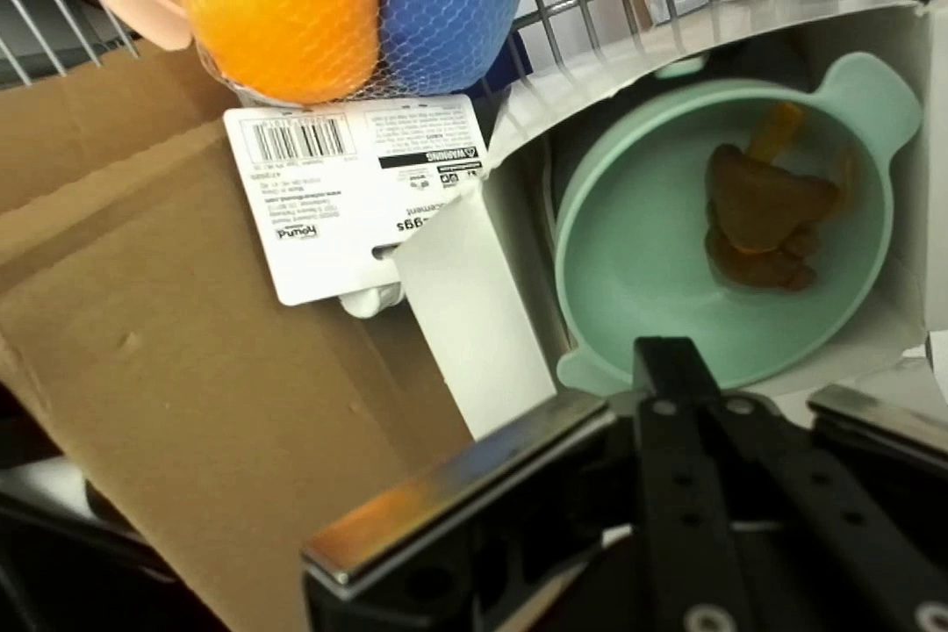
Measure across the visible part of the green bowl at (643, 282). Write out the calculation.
True span ≈ 11.5 cm
Edge pixels: (555, 233), (893, 217)
Apparent span = √((893 − 555)² + (233 − 217)²) = 338 px
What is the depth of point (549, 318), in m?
0.260
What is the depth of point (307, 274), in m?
0.235
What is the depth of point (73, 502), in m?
0.174
